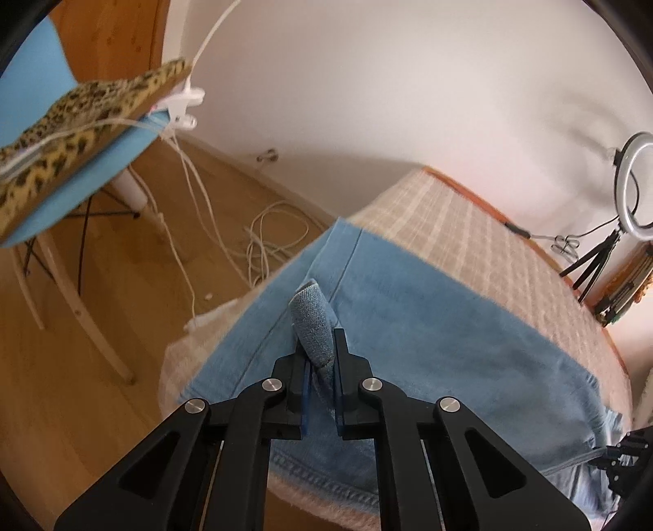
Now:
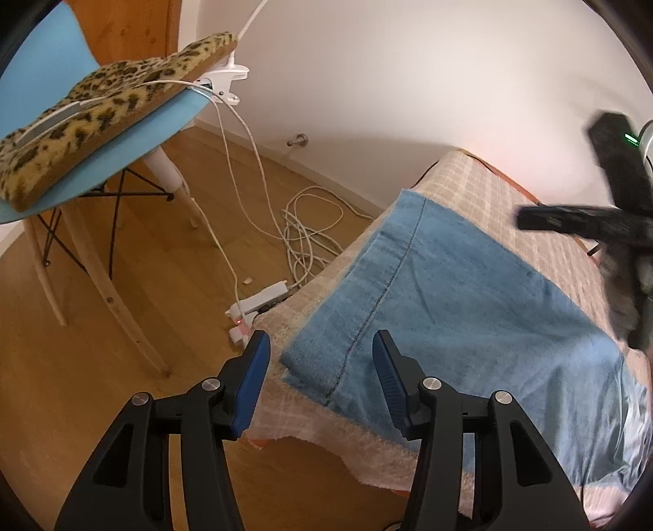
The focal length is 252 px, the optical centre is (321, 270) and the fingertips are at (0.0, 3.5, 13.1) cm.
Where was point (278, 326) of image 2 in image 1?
[182, 356]
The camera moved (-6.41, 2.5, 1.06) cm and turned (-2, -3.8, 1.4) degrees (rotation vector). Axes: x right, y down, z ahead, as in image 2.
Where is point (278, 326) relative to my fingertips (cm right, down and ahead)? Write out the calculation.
In image 1: (182, 356)
Lens distortion: too large to triangulate
Estimated depth ≈ 16.1 cm
Right of the camera = (x − centre x) × depth ÷ focal length = (278 − 321) × 16.1 ÷ 252 = -2.7 cm
Down from the camera = (y − centre y) × depth ÷ focal length = (326 − 270) × 16.1 ÷ 252 = 3.6 cm
From the fingertips = (right, down, depth) − fingertips = (-2.7, 3.6, 16.1) − (0.0, 3.5, 13.1) = (-2.7, 0.1, 3.0) cm
Between the fingers? no
